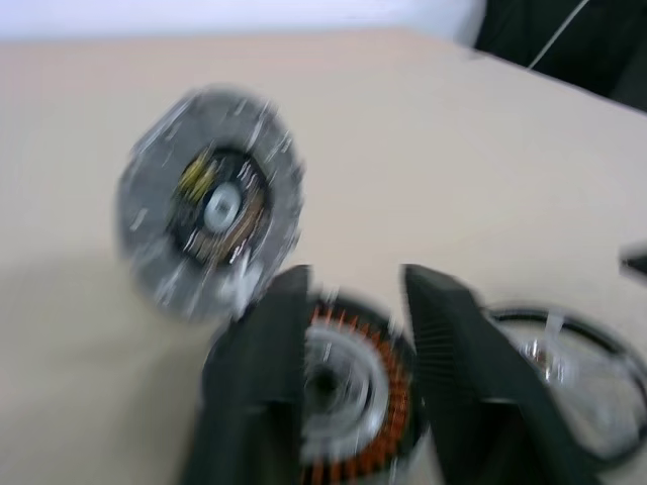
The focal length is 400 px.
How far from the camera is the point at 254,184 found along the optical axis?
0.472ft

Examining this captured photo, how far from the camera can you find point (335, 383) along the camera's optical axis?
0.171m

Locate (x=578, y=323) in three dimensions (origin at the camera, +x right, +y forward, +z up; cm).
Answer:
(12.9, 19.8, -4.1)

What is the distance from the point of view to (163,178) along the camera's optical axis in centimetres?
11.2

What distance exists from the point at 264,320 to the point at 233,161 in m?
0.076

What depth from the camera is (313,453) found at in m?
0.149

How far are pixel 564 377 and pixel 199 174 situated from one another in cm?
17.5

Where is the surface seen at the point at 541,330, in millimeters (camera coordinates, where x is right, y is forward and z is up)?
(112, 203, -46)

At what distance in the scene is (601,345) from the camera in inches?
7.44

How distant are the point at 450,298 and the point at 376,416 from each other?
0.341 feet

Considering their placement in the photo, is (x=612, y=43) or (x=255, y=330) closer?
(x=255, y=330)

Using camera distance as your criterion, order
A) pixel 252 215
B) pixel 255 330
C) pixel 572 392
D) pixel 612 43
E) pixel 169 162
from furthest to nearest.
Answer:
1. pixel 612 43
2. pixel 572 392
3. pixel 252 215
4. pixel 169 162
5. pixel 255 330

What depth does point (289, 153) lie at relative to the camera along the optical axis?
14.9 cm

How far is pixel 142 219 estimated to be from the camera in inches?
4.40

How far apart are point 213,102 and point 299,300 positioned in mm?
68

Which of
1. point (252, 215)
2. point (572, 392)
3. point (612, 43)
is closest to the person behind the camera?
point (252, 215)

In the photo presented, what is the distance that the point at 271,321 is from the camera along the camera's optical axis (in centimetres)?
7.1

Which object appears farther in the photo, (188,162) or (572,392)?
(572,392)

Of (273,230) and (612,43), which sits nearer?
(273,230)

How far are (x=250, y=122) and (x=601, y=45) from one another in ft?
3.472

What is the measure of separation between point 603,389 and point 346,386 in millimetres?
112

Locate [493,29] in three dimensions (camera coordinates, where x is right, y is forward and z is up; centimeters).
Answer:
(39.7, 91.6, 49.1)

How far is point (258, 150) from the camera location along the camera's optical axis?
0.452ft
